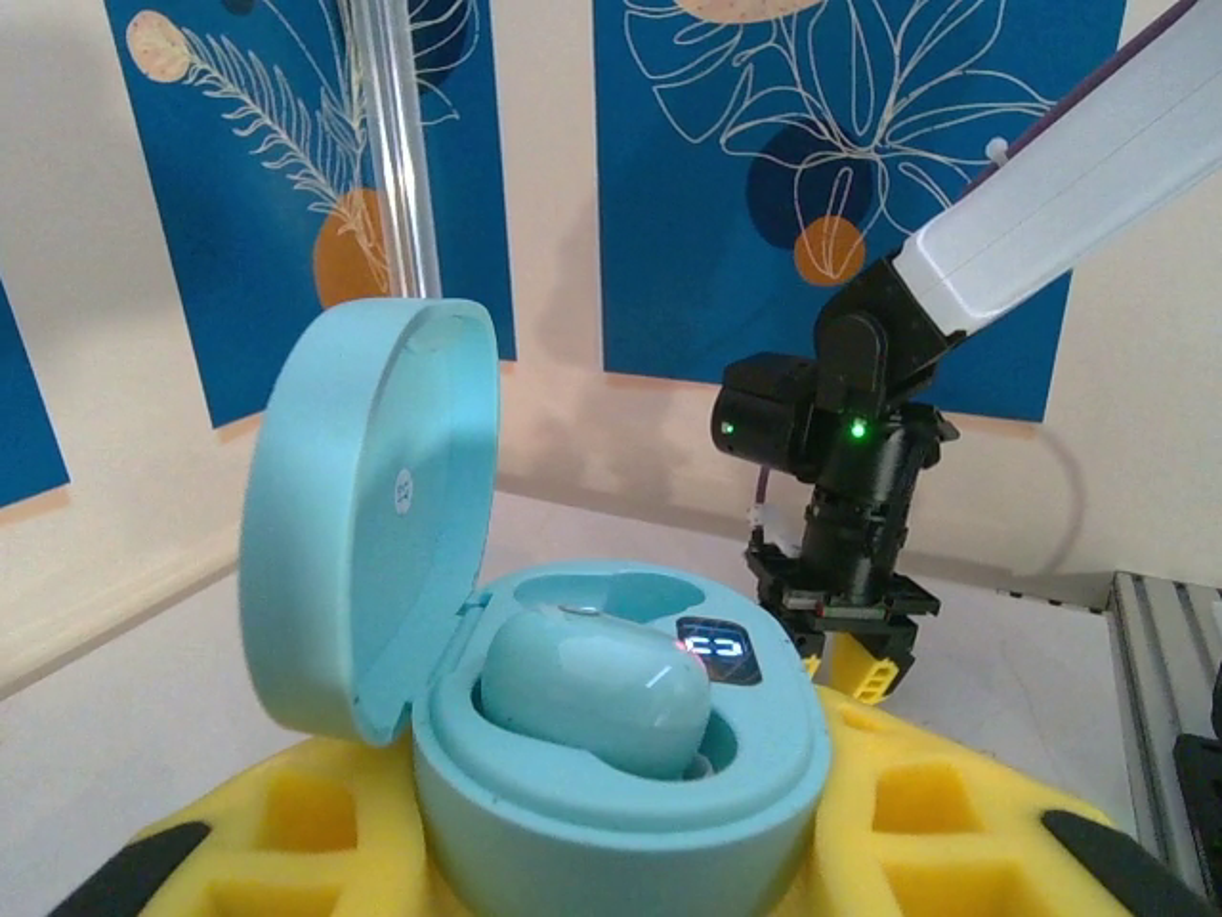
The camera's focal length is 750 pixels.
Query: If the image were rotated 180 degrees, which side of the lid at (337, 572) would the blue earbud at (587, 679) be on, left or right?
Result: Left.
Query: Suppose the blue earbud at (587, 679) and the lid at (337, 572) trade spots. Would the blue earbud at (587, 679) then be the one farther right in the image?
Result: No.
Query: Scanning the photo from its right edge to its left, does the centre come before or after the charging case at (371, 625)?
Result: Before.
